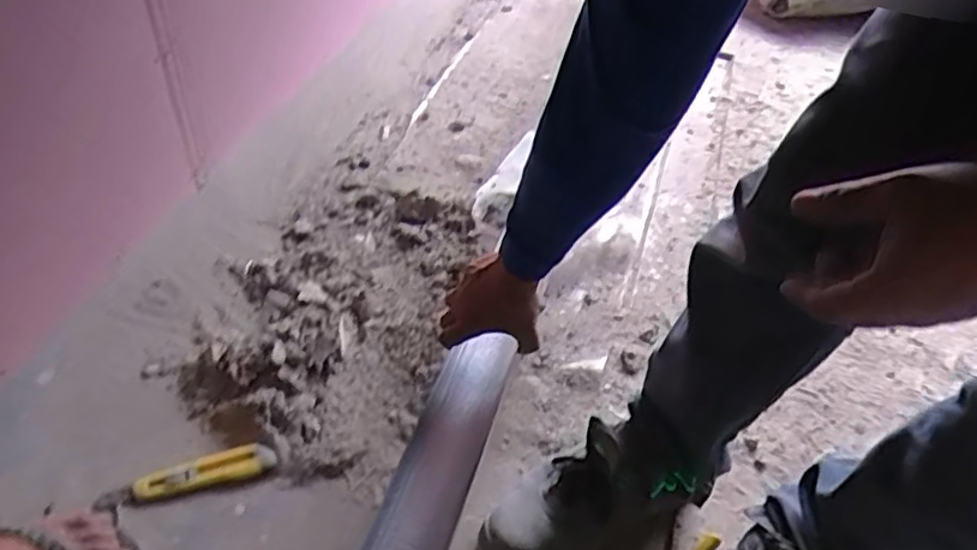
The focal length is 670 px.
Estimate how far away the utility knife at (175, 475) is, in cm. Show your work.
Edge pixels: (93, 504), (276, 454)
True span across the line of sight ≈ 22.1 cm
Apparent span = √((276 - 93)² + (504 - 454)²) = 190 px
Distance = focal length × true span / apparent span = 670 × 22.1 / 190 = 77.9 cm
